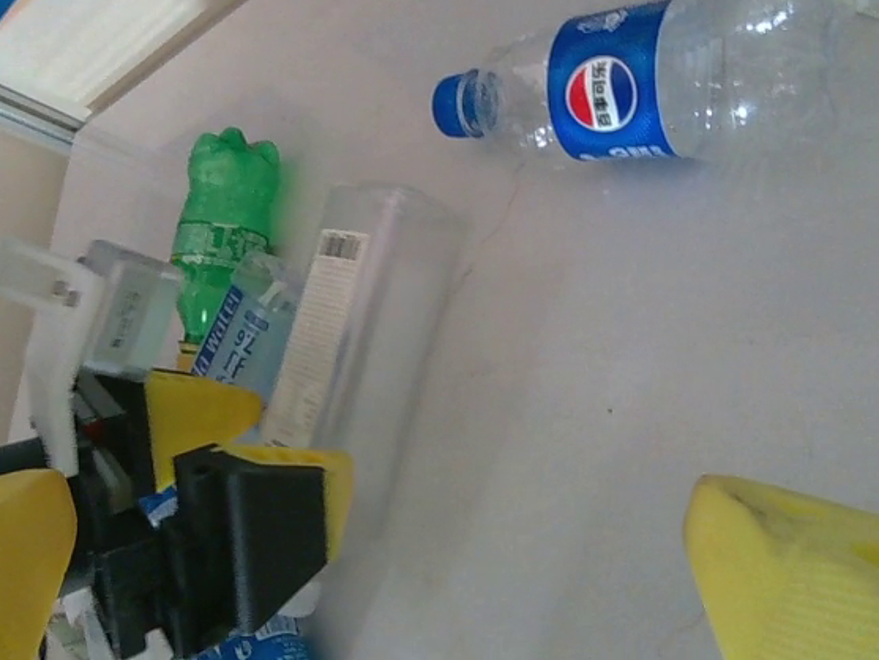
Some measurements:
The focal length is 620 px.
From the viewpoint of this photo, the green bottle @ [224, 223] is 0.389 meters away.
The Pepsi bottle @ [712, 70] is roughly 0.054 meters across.
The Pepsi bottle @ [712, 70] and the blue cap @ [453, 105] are 0.113 meters apart.
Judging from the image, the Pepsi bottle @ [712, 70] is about 0.133 meters long.
